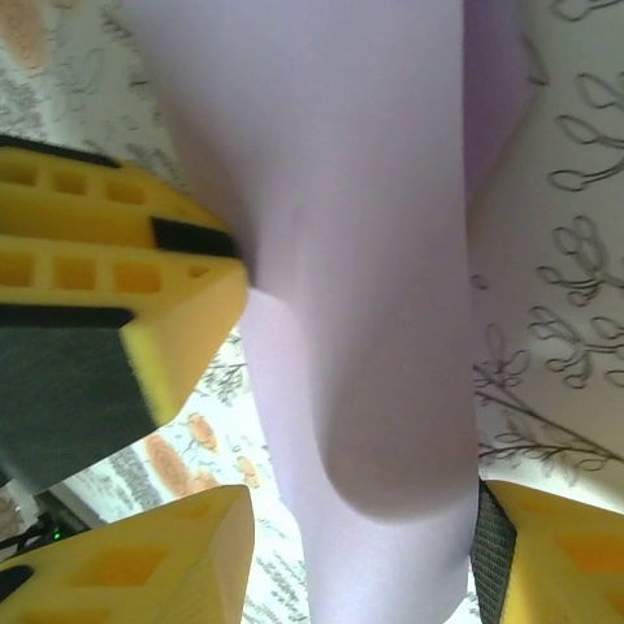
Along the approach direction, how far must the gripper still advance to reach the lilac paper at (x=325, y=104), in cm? 3.6
